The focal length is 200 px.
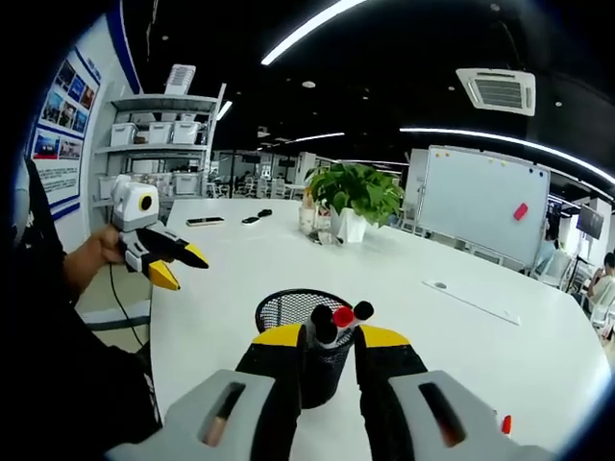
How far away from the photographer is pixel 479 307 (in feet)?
1.151

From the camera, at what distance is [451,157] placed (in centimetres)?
108.2

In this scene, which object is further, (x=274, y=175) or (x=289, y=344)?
(x=274, y=175)

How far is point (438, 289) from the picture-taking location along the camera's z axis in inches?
17.42

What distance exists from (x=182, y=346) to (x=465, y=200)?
142.8 cm

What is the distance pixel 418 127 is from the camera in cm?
350.7

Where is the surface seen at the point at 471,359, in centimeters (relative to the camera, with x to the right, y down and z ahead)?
(22.8, 19.3, 20.1)

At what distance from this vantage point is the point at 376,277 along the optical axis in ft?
1.594

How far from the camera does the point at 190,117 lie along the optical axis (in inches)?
100.82

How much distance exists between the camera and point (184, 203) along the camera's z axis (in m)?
1.117

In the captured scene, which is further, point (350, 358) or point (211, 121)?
point (211, 121)

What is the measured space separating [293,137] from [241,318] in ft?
19.128

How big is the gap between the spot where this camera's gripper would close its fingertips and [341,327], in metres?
0.009

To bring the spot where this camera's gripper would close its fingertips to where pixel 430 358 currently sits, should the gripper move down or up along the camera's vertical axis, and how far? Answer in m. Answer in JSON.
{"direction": "down", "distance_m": 0.122}

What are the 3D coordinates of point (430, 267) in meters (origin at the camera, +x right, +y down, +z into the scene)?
(0.353, 0.109, 0.594)

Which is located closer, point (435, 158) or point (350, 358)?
point (350, 358)

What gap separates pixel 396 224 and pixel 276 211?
11.453 ft

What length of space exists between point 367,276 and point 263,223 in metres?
0.563

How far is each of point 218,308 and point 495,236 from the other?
1.359m

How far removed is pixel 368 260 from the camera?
0.593 metres

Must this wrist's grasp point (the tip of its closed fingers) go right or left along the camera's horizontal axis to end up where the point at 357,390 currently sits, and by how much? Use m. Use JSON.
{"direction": "right", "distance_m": 0.028}

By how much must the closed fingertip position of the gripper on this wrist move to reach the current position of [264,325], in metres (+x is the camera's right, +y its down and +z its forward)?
(-0.058, 0.018, 0.020)

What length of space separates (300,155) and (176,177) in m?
4.104

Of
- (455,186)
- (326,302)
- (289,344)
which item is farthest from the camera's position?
(455,186)

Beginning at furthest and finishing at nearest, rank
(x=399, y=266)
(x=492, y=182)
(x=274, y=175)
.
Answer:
(x=274, y=175)
(x=492, y=182)
(x=399, y=266)

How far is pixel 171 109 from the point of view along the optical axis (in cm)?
166.8

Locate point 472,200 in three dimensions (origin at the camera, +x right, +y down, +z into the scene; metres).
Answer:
(0.936, -0.213, 1.002)
